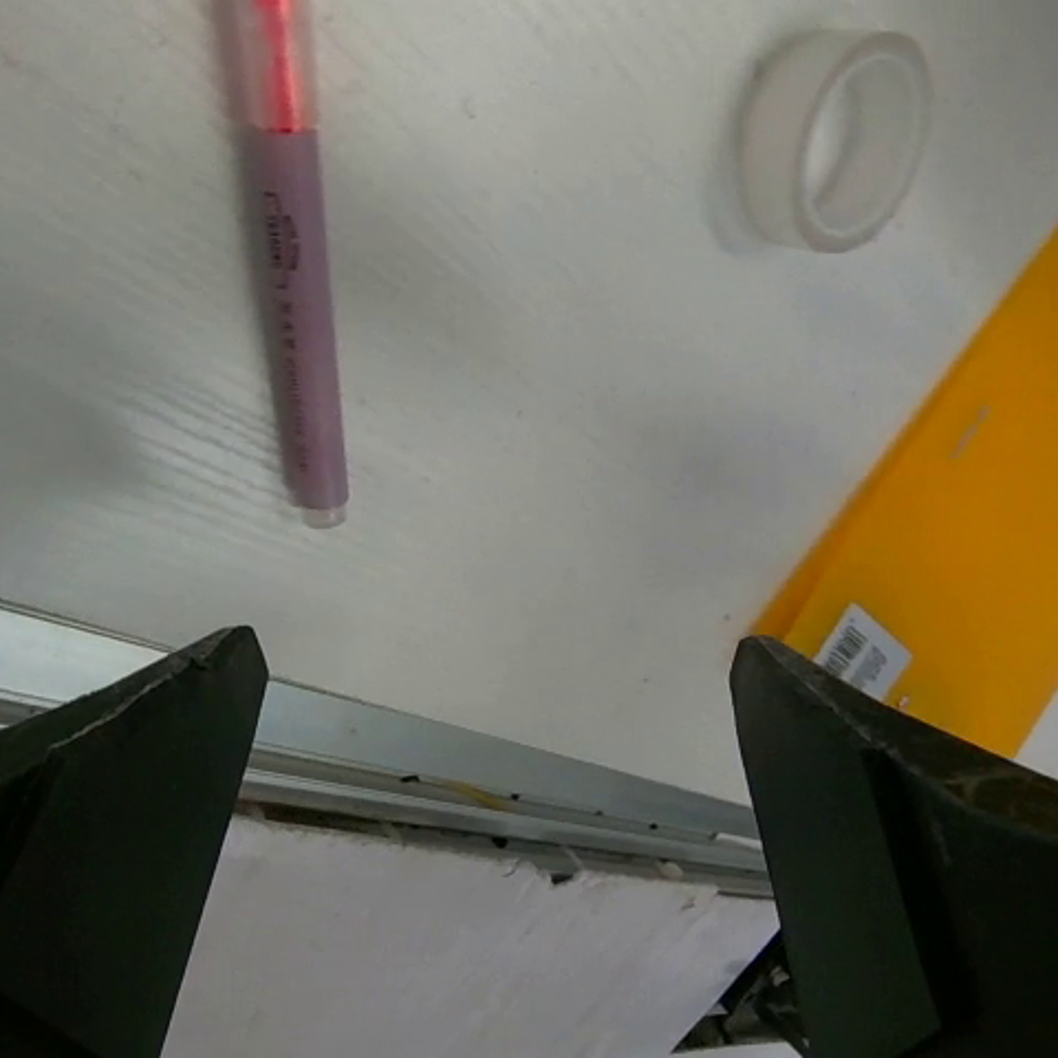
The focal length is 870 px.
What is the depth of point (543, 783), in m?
0.316
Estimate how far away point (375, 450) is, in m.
0.200
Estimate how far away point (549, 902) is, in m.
0.332
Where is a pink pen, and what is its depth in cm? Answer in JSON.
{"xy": [296, 331], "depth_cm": 16.9}
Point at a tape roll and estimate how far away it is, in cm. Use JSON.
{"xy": [836, 137], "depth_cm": 23.0}
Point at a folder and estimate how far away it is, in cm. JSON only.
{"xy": [1023, 530], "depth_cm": 40.4}
